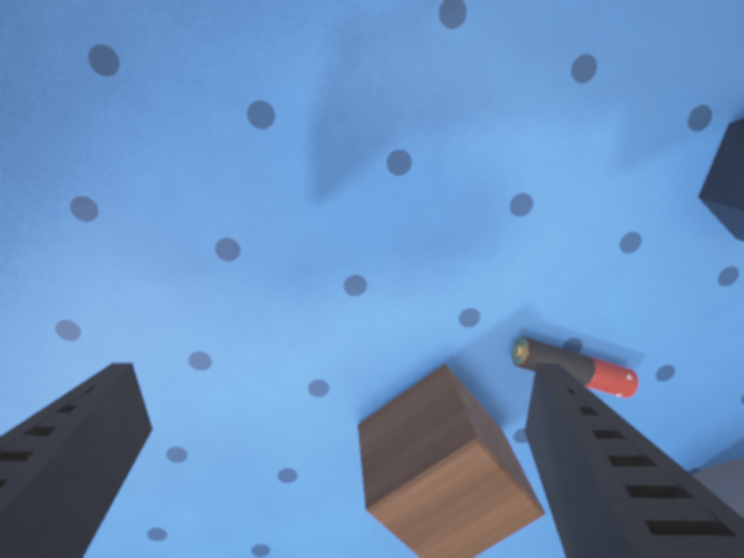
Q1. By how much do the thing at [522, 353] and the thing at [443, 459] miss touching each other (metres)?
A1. 0.02 m

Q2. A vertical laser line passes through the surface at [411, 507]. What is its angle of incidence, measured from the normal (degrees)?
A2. 0°

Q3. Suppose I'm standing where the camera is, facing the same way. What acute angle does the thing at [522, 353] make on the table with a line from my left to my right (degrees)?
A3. 21°

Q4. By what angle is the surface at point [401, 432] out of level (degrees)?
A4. 90°

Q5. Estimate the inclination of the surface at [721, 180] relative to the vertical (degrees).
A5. 0°

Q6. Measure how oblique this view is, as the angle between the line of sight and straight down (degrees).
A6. 23°

